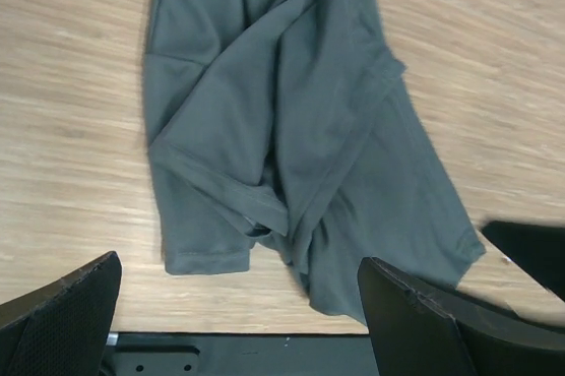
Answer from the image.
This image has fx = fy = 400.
Q1. By how much should the gripper move forward to bring its tips level with the grey cloth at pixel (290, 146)?
a: 0.071 meters
b: 0.562 meters
c: 0.141 meters
d: 0.282 meters
A1. c

Q2. how much to nudge the hand left or right for the grey cloth
a: 0.032 meters to the left
b: 0.032 meters to the right
A2. b

